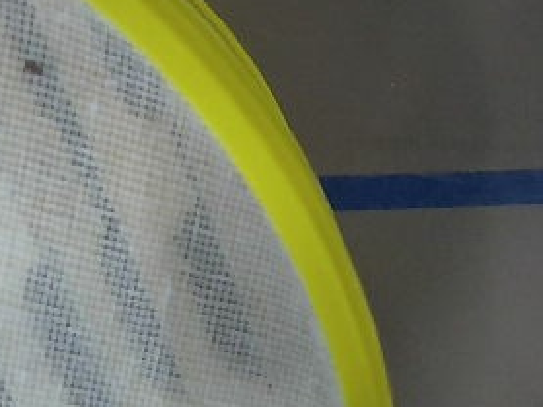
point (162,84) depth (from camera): 15 cm.
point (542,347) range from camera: 26 cm.
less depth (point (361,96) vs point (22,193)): Point (22,193).
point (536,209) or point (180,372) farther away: Point (536,209).
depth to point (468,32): 24 cm.
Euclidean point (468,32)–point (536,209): 5 cm.
